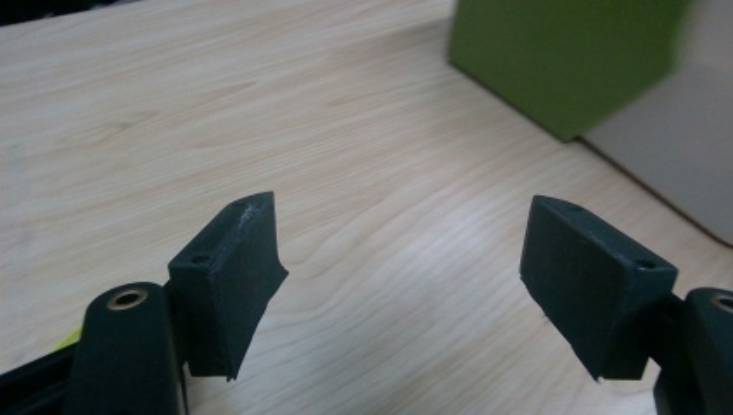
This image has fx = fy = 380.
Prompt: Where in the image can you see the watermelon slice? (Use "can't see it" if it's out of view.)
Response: can't see it

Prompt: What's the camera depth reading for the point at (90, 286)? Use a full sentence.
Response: Seen from the camera, the point at (90, 286) lies at a depth of 17 centimetres.

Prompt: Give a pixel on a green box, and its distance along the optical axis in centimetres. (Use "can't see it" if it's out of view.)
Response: (573, 52), 21 centimetres

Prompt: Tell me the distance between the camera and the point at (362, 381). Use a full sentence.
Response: The distance from the camera to the point at (362, 381) comes out to 15 centimetres.

